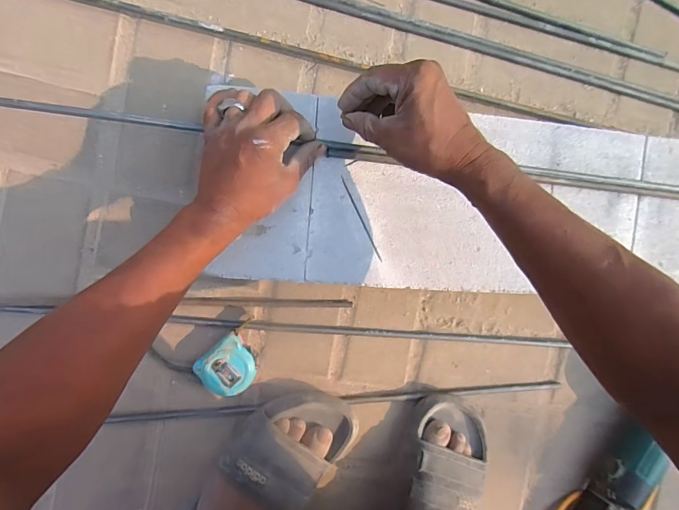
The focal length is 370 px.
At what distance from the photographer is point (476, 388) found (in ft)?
1.728

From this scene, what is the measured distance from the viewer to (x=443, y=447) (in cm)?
48.1

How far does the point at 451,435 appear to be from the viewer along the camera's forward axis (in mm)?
489

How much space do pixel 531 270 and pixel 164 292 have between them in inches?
11.44

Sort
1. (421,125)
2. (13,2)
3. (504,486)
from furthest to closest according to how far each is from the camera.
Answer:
(504,486)
(13,2)
(421,125)

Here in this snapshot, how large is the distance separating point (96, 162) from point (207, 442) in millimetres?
368

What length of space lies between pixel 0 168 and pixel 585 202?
68.4 cm

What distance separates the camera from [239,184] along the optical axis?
12.80 inches

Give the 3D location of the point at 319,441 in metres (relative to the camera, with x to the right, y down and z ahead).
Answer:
(-0.025, 0.231, 0.458)

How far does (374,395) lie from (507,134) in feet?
1.214

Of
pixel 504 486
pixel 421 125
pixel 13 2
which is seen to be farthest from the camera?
pixel 504 486

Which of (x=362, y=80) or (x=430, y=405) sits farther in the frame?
(x=430, y=405)

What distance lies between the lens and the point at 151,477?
467 mm

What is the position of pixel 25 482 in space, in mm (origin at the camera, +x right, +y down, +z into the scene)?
(-188, 136, 221)

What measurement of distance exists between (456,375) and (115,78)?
57.4cm

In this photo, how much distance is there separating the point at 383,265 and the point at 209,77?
1.001ft

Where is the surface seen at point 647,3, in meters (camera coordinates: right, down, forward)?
(0.421, -0.343, 0.506)

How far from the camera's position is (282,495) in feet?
1.390

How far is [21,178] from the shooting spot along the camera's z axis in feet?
1.401

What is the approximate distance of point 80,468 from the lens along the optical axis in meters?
0.458

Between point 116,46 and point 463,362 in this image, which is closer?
point 116,46

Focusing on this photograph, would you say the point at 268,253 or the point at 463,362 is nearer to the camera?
the point at 268,253

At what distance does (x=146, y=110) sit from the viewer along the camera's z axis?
1.425ft
